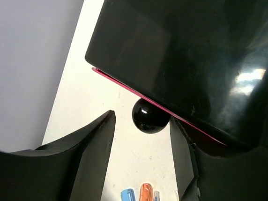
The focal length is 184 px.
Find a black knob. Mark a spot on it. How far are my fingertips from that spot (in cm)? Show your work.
Where the fingertips would meet: pixel (142, 115), depth ~ 14.9 cm
Black knob: pixel (150, 115), depth ~ 13.2 cm
Ahead = object depth - fingertip depth = 13.2 - 14.9 = -1.7 cm
Right of the fingertips ~ 0.6 cm
Down from the fingertips ~ -0.2 cm
Distance = sqrt(ahead**2 + right**2 + down**2) = sqrt((-1.7)**2 + 0.6**2 + (-0.2)**2) = 1.8 cm
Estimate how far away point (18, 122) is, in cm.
68.1
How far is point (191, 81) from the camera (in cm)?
9.1
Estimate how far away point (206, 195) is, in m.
0.07
